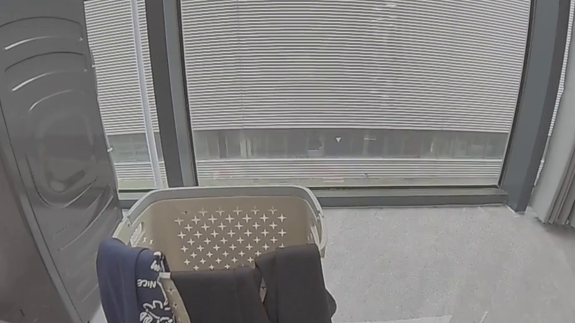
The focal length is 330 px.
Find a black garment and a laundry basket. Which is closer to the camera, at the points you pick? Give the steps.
Black garment: pixel (298, 303), depth: about 49.5 cm
Laundry basket: pixel (223, 227), depth: about 75.3 cm
Comparison: 49.5 < 75.3
Closer to the camera: black garment
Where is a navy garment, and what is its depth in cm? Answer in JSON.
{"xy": [136, 307], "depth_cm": 47.7}
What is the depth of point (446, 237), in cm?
112.9
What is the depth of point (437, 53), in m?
1.145
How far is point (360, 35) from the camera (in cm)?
112.9
